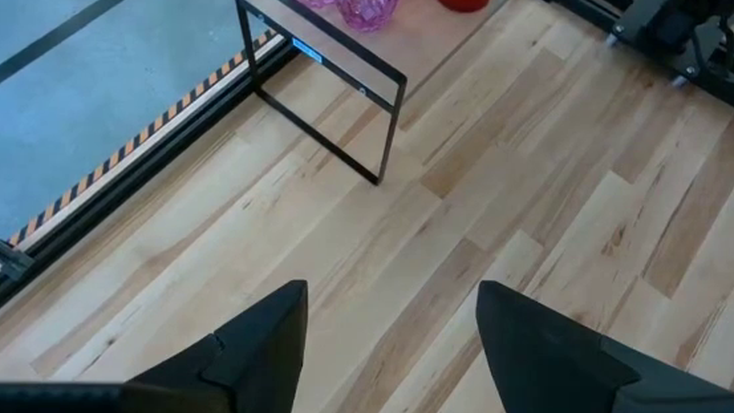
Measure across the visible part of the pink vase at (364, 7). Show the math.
Physical size ≈ 5.1 cm
Endpoints: (339, 7), (394, 7)
Size in the image = 394 - 339 = 55 px
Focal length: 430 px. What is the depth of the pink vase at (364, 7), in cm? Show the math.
Depth = focal length · physical size / size in the image = 430 · 5.1 / 55 = 39.9 cm
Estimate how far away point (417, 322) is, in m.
0.46
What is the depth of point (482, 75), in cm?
58.1
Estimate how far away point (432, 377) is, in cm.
43.6
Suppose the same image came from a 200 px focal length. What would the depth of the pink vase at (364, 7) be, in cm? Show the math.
Depth = focal length · physical size / size in the image = 200 · 5.1 / 55 = 18.5 cm
